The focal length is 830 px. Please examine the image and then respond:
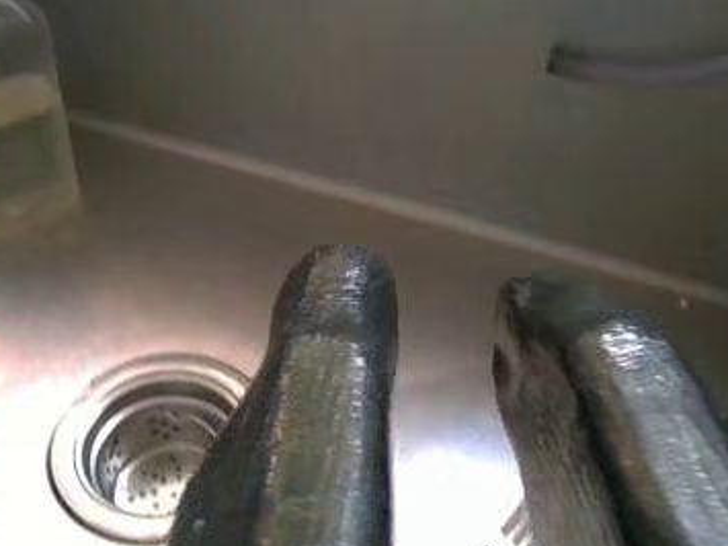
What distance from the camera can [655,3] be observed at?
0.39 m

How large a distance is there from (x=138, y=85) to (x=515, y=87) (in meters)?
0.25

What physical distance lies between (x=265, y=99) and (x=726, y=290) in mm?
289

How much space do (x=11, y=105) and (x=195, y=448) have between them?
0.21 m

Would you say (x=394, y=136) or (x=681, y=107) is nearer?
(x=681, y=107)

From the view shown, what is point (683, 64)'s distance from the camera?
15.67 inches

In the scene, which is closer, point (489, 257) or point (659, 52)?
point (659, 52)

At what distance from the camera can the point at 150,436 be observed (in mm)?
401

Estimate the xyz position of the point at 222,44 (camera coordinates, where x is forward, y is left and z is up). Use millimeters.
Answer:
(490, 84, 136)

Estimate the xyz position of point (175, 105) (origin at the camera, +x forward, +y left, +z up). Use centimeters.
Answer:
(53.3, 12.2, 10.8)

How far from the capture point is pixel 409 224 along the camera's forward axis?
1.667 feet

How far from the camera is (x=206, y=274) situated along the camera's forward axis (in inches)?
18.70

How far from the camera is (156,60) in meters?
0.51

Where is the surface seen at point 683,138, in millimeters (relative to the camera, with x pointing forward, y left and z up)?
(421, -163, 68)

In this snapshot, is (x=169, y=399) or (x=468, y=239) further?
(x=468, y=239)

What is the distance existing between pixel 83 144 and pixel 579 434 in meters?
0.53

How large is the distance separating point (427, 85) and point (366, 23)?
48 millimetres

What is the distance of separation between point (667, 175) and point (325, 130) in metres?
0.20

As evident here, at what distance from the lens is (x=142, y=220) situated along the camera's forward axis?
50.4cm

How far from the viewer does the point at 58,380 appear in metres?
0.42

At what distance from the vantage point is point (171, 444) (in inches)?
15.74
